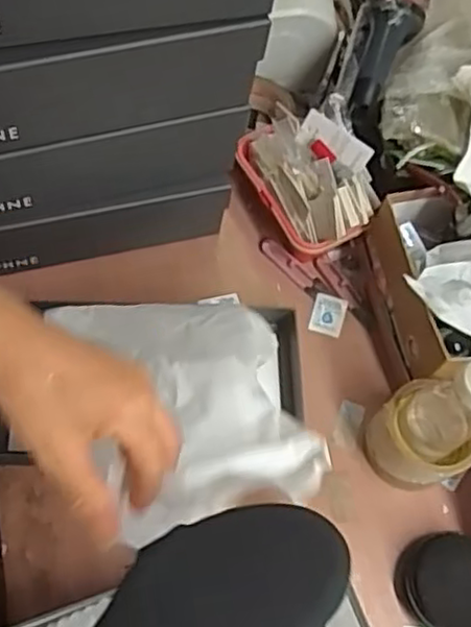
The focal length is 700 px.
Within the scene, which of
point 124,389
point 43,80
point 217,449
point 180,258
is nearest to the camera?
point 124,389

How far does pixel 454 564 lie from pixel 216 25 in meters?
0.51

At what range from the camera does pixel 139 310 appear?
2.053 feet

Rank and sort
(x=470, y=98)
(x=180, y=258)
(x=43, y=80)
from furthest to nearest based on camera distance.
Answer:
(x=180, y=258) → (x=470, y=98) → (x=43, y=80)

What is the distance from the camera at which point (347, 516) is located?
2.251 ft

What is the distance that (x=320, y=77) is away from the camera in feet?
2.93

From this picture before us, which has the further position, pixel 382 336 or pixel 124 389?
pixel 382 336

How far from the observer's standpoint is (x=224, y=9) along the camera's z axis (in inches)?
21.10

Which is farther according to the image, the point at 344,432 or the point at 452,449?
the point at 344,432

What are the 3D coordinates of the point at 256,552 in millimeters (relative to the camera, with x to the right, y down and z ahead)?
(9, 112, 328)

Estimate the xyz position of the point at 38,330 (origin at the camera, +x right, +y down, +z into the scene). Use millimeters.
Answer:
(-103, 9, 356)

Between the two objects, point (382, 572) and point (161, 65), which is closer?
point (161, 65)

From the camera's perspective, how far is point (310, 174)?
0.77 m

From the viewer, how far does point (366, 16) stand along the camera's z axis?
0.78 metres

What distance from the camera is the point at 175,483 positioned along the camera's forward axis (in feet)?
1.35

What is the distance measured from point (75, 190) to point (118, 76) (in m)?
0.14

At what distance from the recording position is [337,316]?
77.3 centimetres

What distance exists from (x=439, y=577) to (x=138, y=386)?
41.4cm

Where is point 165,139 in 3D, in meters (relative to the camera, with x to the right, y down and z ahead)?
(-0.065, -0.159, 0.642)

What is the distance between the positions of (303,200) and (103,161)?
0.731ft

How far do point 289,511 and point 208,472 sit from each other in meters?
0.08

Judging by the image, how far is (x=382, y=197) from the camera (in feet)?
2.39

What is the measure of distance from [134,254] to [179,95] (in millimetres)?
234
